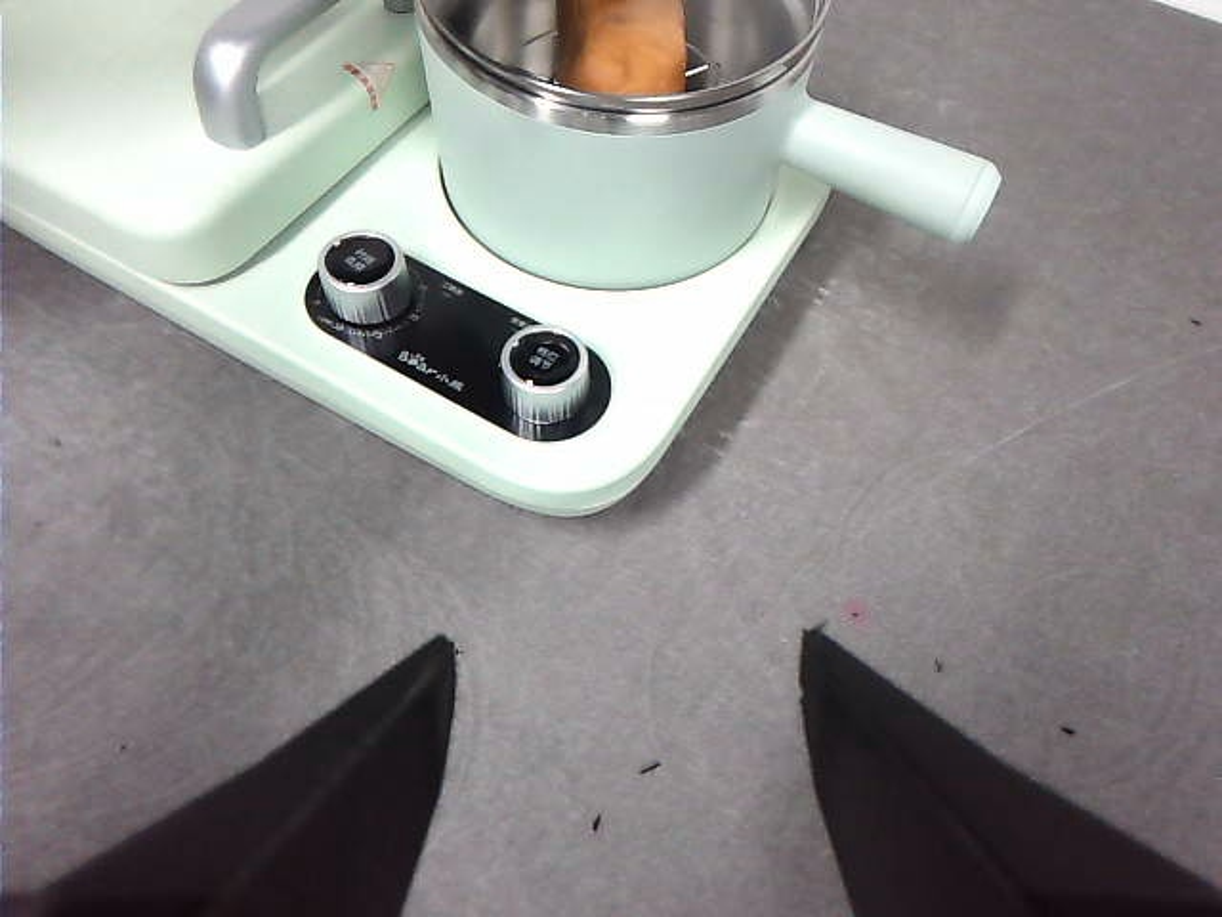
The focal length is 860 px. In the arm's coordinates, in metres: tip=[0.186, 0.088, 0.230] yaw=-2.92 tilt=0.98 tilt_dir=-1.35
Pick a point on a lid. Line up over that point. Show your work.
Lid: at (117, 170)
Going straight down, the gripper lands at: (615, 895)
Error right in the picture ≈ -0.200 m
Error up in the picture ≈ 0.234 m
Picture right, in the arm's axes = (cos(yaw), sin(yaw)) = (cos(-2.92), sin(-2.92)) = (-0.976, -0.220)
Picture up, in the arm's axes = (-sin(yaw), cos(yaw)) = (0.220, -0.976)
Move = error right * picture right + error up * picture up = -0.200 * (-0.976, -0.220) + 0.234 * (0.220, -0.976) = (0.247, -0.184) m
New position = tip + move = (0.186, 0.088) + (0.247, -0.184) = (0.433, -0.096) m
Distance to move = sqrt(0.247^2 + (-0.184)^2) = 0.308 m
Lined up before the move (within 0.02 m)? 0.308 >= 0.02, so no
